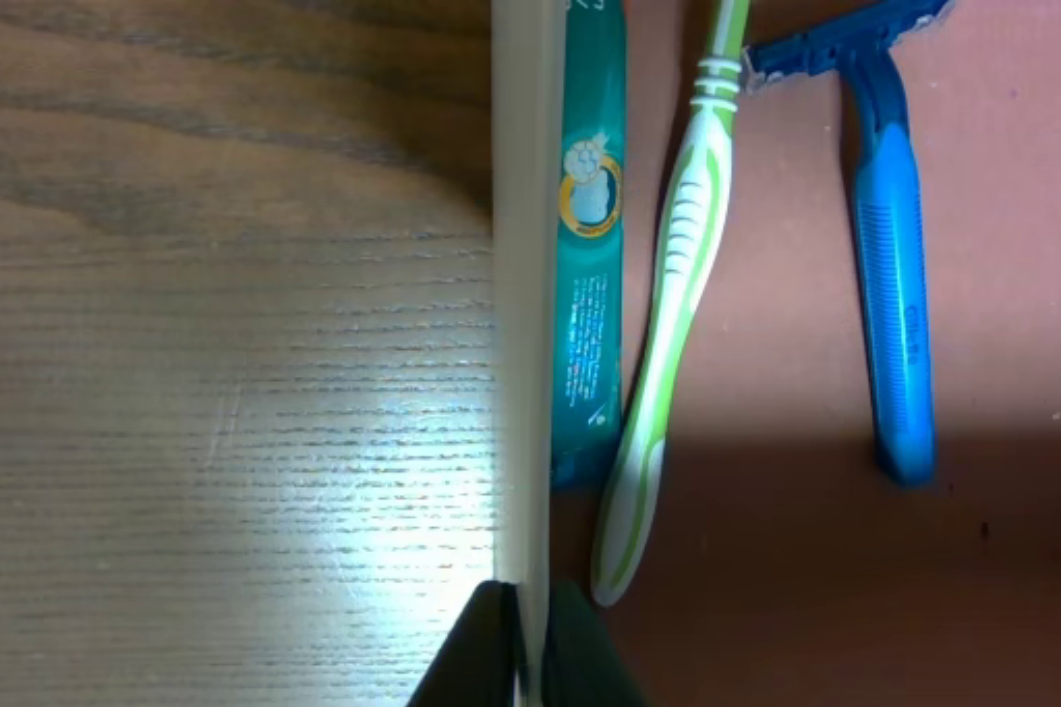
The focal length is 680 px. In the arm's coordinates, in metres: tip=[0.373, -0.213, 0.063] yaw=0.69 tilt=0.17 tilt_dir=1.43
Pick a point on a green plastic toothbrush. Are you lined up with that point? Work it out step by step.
Green plastic toothbrush: pixel (703, 168)
Going straight down, the gripper lands at: (472, 413)
Error right in the image: about 0.049 m
Error up in the image: about 0.057 m
Image right, in the arm's axes = (cos(yaw), sin(yaw)) = (cos(0.69), sin(0.69)) = (0.771, 0.637)
Image up, in the arm's axes = (-sin(yaw), cos(yaw)) = (-0.637, 0.771)
Move = error right * image right + error up * image up = 0.049 * (0.771, 0.637) + 0.057 * (-0.637, 0.771) = (0.001, 0.075) m
New position = tip + move = (0.373, -0.213) + (0.001, 0.075) = (0.374, -0.138) m
Length of the move = sqrt(0.001^2 + 0.075^2) = 0.075 m
Lined up (within 0.02 m)? 0.075 >= 0.02, so no
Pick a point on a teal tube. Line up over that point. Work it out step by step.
Teal tube: pixel (587, 293)
Going straight down, the gripper lands at: (472, 413)
Error right in the image: about 0.025 m
Error up in the image: about 0.031 m
Image right, in the arm's axes = (cos(yaw), sin(yaw)) = (cos(0.69), sin(0.69)) = (0.771, 0.637)
Image up, in the arm's axes = (-sin(yaw), cos(yaw)) = (-0.637, 0.771)
Move = error right * image right + error up * image up = 0.025 * (0.771, 0.637) + 0.031 * (-0.637, 0.771) = (0.000, 0.040) m
New position = tip + move = (0.373, -0.213) + (0.000, 0.040) = (0.373, -0.173) m
Length of the move = sqrt(0.000^2 + 0.040^2) = 0.040 m
Lined up before the move (within 0.02 m)? 0.040 >= 0.02, so no
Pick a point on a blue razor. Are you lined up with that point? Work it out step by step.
Blue razor: pixel (846, 44)
Going straight down, the gripper lands at: (472, 413)
Error right in the image: about 0.076 m
Error up in the image: about 0.081 m
Image right, in the arm's axes = (cos(yaw), sin(yaw)) = (cos(0.69), sin(0.69)) = (0.771, 0.637)
Image up, in the arm's axes = (-sin(yaw), cos(yaw)) = (-0.637, 0.771)
Move = error right * image right + error up * image up = 0.076 * (0.771, 0.637) + 0.081 * (-0.637, 0.771) = (0.007, 0.111) m
New position = tip + move = (0.373, -0.213) + (0.007, 0.111) = (0.380, -0.102) m
Length of the move = sqrt(0.007^2 + 0.111^2) = 0.111 m
Lined up (within 0.02 m)? 0.111 >= 0.02, so no
